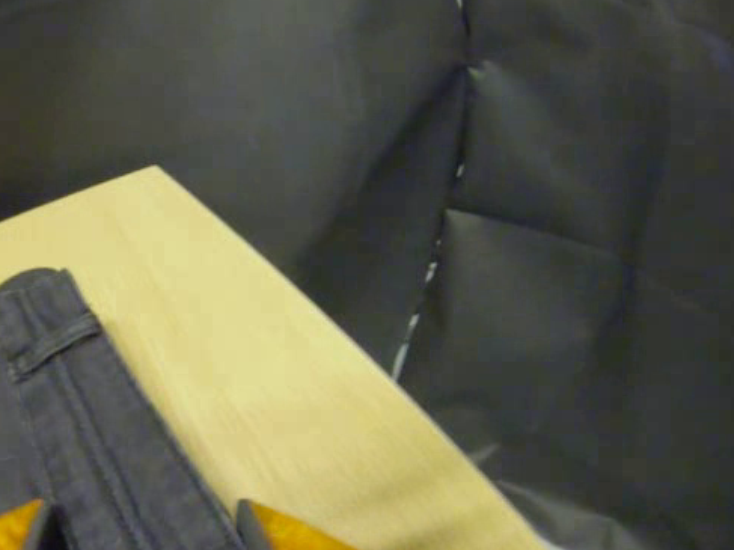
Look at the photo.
Q1. Could you work out the distance between the point at 103,381 and the point at 196,217, in meters?
A1. 0.169

Q2. Tell me how far into the scene the point at 142,350 sits, measured from the camera. Use meters.
A2. 0.187

Q3. Work out which of the point at 522,116 and the point at 32,403 is closer to the camera.
A3. point at 32,403

Q4. Compute the depth of the point at 196,217 in camera coordinates. Use meters.
A4. 0.297

